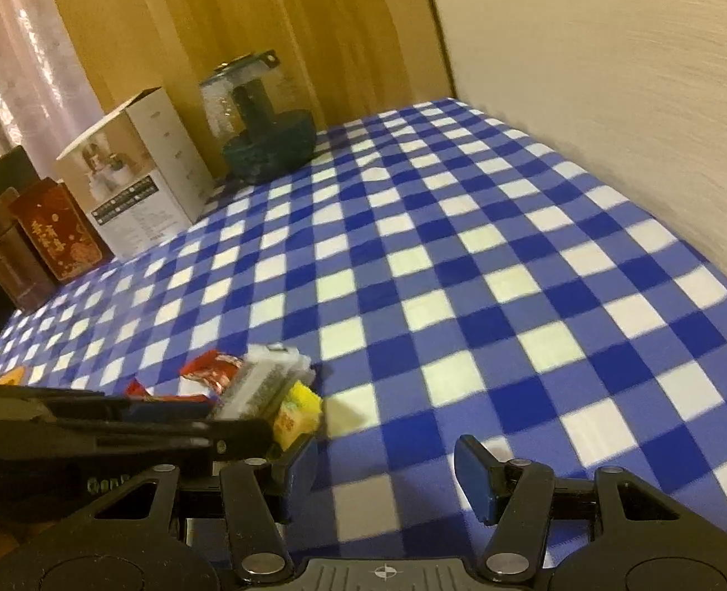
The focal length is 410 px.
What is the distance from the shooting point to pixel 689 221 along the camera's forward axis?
21.8cm

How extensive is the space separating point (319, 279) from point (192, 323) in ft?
0.380

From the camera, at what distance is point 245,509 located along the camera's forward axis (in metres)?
0.070

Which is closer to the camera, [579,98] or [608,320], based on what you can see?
[608,320]

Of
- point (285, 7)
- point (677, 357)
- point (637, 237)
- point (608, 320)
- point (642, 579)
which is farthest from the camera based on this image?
point (285, 7)

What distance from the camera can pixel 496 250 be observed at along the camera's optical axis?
0.274 metres

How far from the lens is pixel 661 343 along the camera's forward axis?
0.176m

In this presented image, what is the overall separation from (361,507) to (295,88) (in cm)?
56.5

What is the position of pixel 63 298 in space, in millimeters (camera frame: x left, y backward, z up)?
(458, -516, 11)

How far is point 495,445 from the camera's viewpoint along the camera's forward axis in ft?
0.557

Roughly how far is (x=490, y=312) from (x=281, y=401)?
127 millimetres

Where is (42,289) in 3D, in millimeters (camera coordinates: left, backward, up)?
(521, -528, 27)

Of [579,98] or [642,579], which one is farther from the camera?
[579,98]

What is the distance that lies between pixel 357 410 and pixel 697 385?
177 millimetres

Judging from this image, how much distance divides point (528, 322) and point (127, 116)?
18.41 inches

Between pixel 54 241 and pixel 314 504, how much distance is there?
1.916 feet

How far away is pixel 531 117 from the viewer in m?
0.399

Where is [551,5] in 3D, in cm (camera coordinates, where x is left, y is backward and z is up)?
(-15.3, -26.6, 25.4)

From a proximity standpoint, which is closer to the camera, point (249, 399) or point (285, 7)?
point (249, 399)

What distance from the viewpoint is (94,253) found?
1.738 ft

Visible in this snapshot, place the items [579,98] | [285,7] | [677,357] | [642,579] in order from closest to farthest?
[642,579], [677,357], [579,98], [285,7]

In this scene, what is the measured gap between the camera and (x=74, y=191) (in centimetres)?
44.1

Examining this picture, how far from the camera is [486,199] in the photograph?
32.8 centimetres
